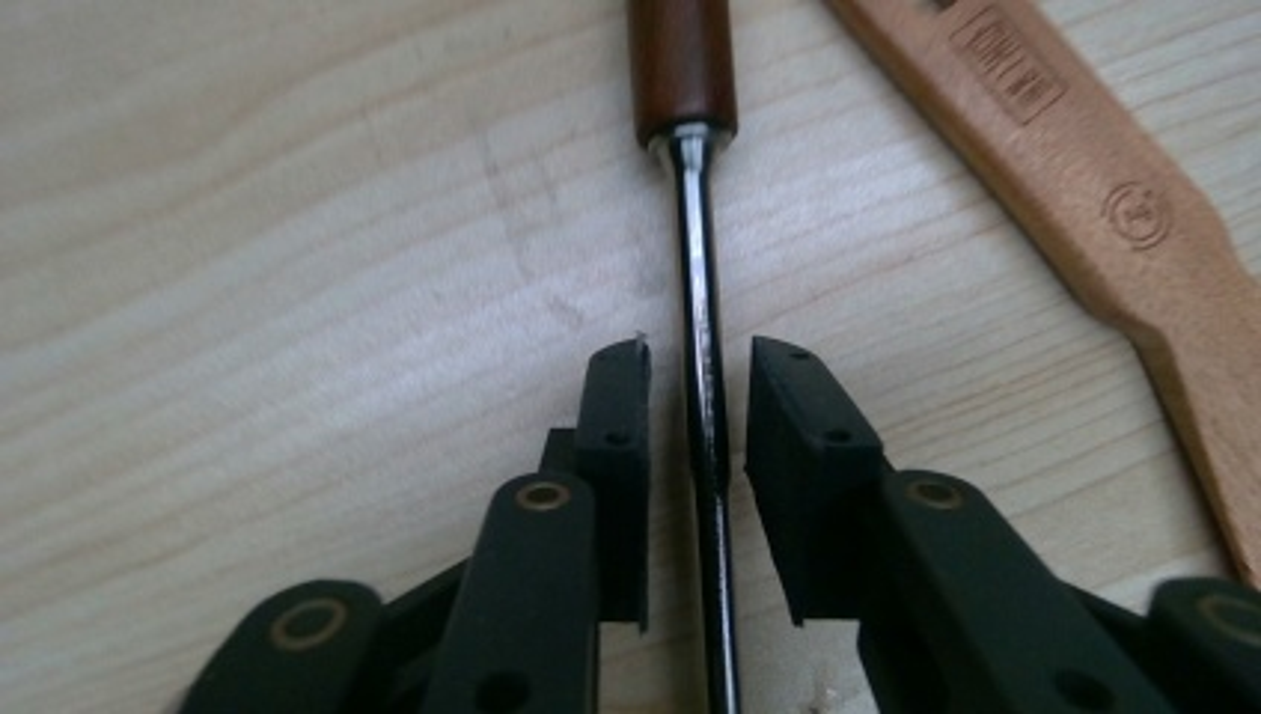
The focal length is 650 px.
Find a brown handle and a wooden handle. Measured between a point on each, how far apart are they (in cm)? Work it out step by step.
Brown handle: at (685, 81), depth ≈ 9.0 cm
Wooden handle: at (1122, 227), depth ≈ 10.9 cm
Gap in the image plane ≈ 7.8 cm
Depth gap = 10.9 - 9.0 = 1.9 cm
Total distance = √(gap in the image plane² + depth gap²) = √(7.8² + 1.9²) = 8.0 cm
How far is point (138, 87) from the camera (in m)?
0.12
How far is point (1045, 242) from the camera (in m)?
0.11
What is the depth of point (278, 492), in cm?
11.6
